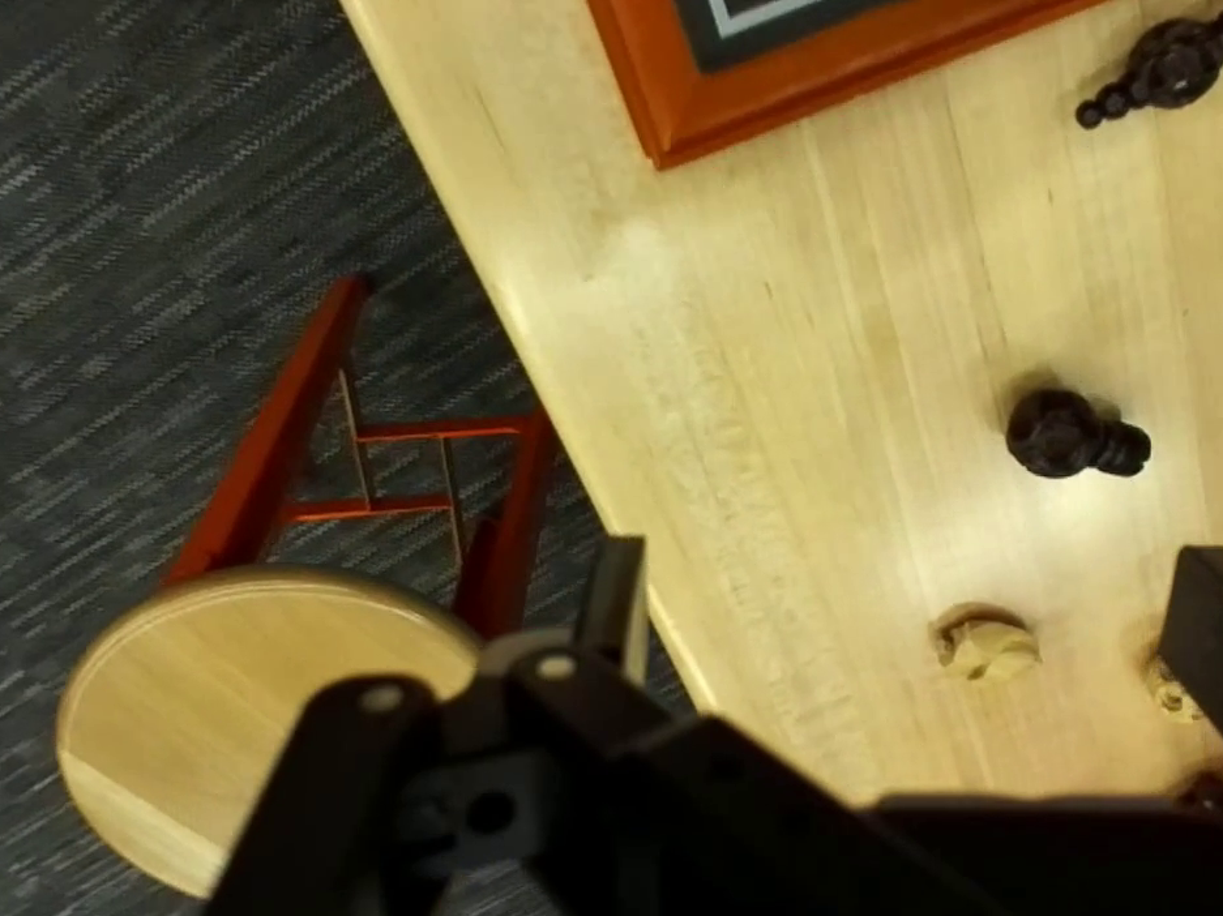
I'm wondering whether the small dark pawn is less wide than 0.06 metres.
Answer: yes
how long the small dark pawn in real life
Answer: approx. 0.041 metres
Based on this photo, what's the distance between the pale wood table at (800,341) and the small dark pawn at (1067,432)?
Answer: approx. 0.079 metres
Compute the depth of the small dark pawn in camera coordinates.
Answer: approx. 0.270 metres
